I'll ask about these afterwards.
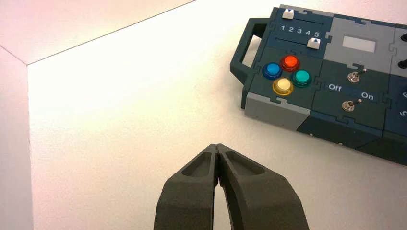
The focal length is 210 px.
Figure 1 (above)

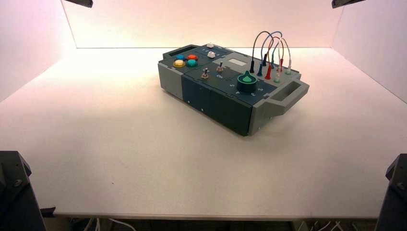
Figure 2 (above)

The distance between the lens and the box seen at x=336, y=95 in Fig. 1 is 327 mm.
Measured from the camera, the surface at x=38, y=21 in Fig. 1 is 476 mm away.
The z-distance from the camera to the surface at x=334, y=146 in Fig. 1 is 381 mm.
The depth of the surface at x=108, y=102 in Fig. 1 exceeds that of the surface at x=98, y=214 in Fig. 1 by 93 mm.
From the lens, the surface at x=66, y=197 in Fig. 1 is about 406 mm away.
